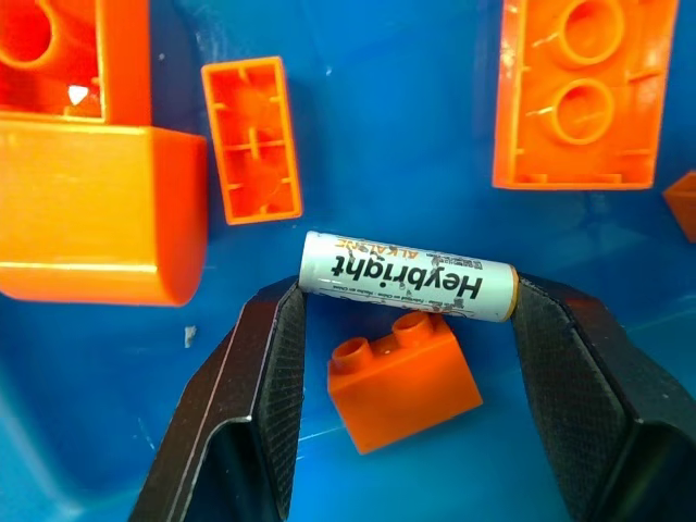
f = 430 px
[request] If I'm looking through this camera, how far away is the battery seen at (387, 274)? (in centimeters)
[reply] Roughly 9.3 centimeters from the viewpoint.
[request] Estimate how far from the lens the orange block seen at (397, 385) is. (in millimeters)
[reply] 98 millimeters or so.
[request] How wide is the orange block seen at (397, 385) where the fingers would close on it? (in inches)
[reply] Best guess: 1.2 inches.
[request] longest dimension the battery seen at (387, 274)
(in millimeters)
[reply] It's about 46 millimeters long.
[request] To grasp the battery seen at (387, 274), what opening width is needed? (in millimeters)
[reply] About 13 millimeters across.
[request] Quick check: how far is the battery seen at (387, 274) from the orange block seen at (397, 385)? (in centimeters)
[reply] ~2.6 centimeters
